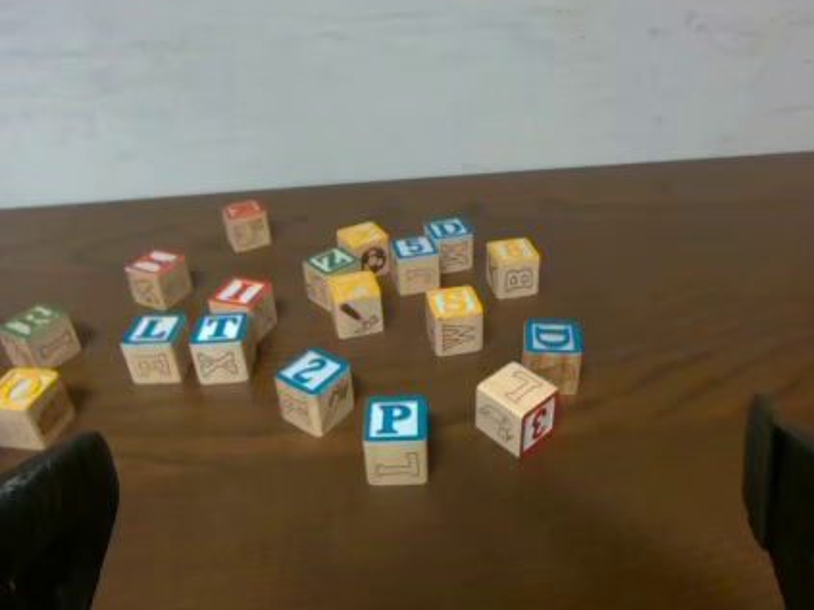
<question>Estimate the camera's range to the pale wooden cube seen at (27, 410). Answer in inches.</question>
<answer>12.3 in</answer>
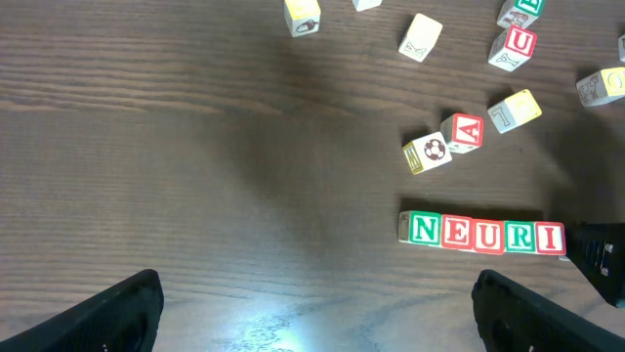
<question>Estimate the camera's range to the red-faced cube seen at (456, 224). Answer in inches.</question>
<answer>11.4 in</answer>
